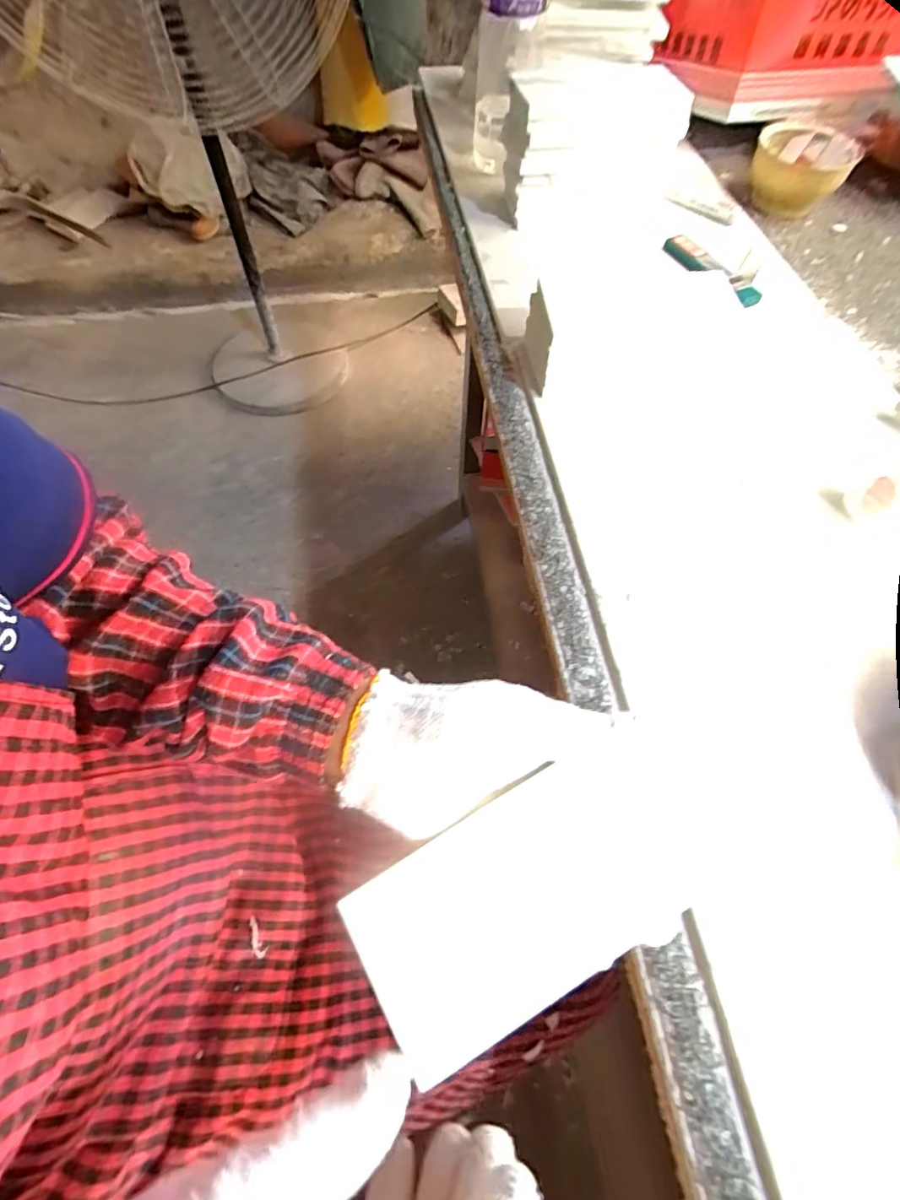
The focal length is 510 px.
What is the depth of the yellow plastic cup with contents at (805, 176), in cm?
54.9
